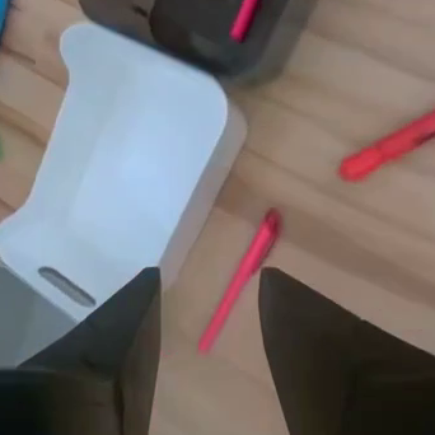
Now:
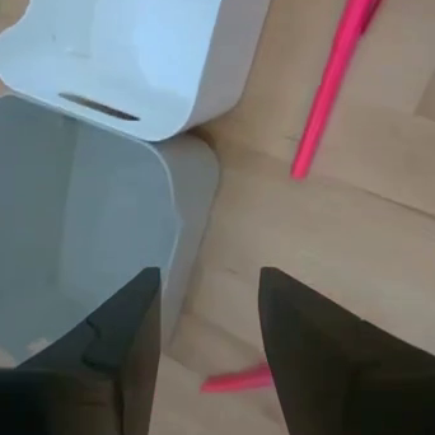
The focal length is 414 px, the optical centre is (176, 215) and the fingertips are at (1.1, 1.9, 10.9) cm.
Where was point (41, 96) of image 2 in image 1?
[26, 273]
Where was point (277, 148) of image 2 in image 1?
[191, 328]
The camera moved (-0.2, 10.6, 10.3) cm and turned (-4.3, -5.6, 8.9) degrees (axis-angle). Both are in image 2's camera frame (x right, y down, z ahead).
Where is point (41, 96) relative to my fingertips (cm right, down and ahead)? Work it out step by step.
Match in image 1: (26, 273)
Lens distortion: small
Corrected for the turn = (26, 273) rotated by (4.3, 5.6, -8.9) degrees = (79, 259)
Parallax in y = 259 - 96 = 163 px
Pixels from centre = 259 - 215 = 44 px
Depth = (focal length * move down - pixels from centre * move ahead) / parallax = (414 * 10.6 - 44 * 10.3) / 163 = (4388.4 - 453.2) / 163 = 3935.2 / 163 = 24.1 cm
Right of the camera = (x - centre x) * depth / focal length = (41 - 176) * 24.1 / 414 = -7.9 cm
Down from the camera = (y - centre y) * depth / focal length = (96 - 215) * 24.1 / 414 = -6.9 cm
From the fingertips = (right, down, depth) - fingertips = (-7.9, -6.9, 24.1) - (1.1, 1.9, 10.9) = (-9.0, -8.8, 13.2) cm
Between the fingers? no
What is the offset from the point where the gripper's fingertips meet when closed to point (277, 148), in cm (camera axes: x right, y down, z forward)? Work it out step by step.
Match in image 1: (191, 328)
Lens distortion: small
Corrected for the turn = (191, 328) rotated by (4.3, 5.6, -8.9) degrees = (246, 290)
Parallax in y = 290 - 148 = 142 px
Pixels from centre = 290 - 215 = 75 px
Depth = (focal length * move down - pixels from centre * move ahead) / parallax = (414 * 10.6 - 75 * 10.3) / 142 = (4388.4 - 772.5) / 142 = 3615.9 / 142 = 25.5 cm
Right of the camera = (x - centre x) * depth / focal length = (277 - 176) * 25.5 / 414 = 6.2 cm
Down from the camera = (y - centre y) * depth / focal length = (148 - 215) * 25.5 / 414 = -4.1 cm
From the fingertips = (right, down, depth) - fingertips = (6.2, -4.1, 25.5) - (1.1, 1.9, 10.9) = (5.1, -6.0, 14.6) cm
Between the fingers? no
